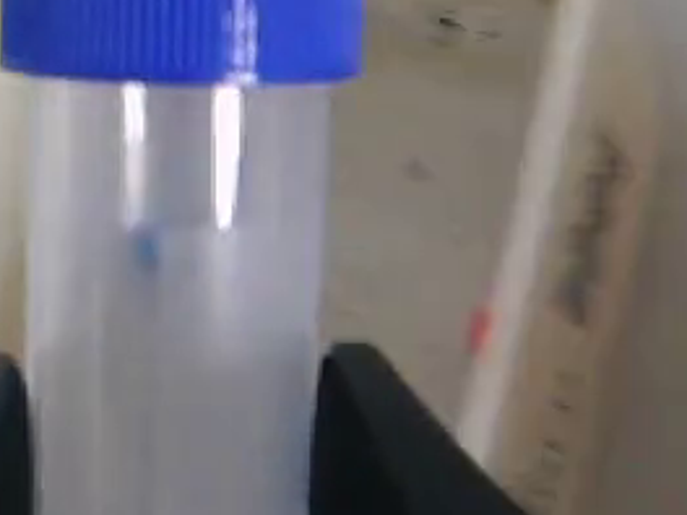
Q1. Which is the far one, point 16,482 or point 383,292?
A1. point 383,292

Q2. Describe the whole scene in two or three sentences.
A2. A translucent cylindrical container with a ridged blue lid fills the left side, with dark gripper fingers on either side of it. Behind it is a blurry pale surface with a few dark marks. On the right there is a slanted pale strip with a small red spot and some unreadable dark writing next to it.

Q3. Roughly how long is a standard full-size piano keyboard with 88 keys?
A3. About 1.2 meters

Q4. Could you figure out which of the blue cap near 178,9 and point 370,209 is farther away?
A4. point 370,209

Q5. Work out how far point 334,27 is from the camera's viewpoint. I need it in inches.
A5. 4.0

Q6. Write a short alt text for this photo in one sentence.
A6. A clear tube with a blue ridged lid is held between dark gripper fingers in a blurry close-up.

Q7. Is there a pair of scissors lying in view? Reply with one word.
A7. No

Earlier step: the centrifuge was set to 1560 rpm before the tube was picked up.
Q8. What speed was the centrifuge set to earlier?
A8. 1560 rpm

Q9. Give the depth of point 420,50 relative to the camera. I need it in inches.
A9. 16.3

